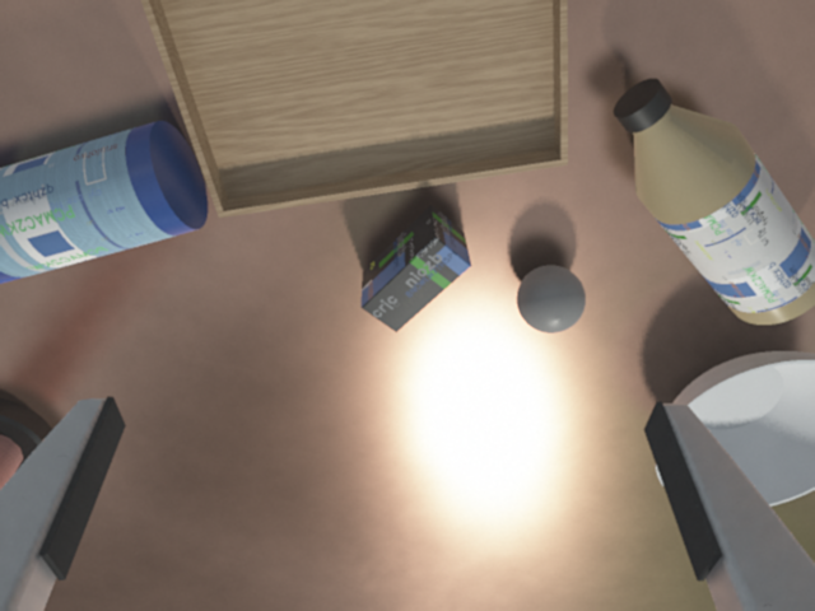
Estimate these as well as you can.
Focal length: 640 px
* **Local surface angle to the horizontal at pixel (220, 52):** 0 deg
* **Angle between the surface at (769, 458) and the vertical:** 44 deg
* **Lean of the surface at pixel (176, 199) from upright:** 0 deg
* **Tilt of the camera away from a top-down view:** 35 deg
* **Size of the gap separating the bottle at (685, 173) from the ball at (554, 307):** 2.6 inches
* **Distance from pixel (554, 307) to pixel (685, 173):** 4.7 inches
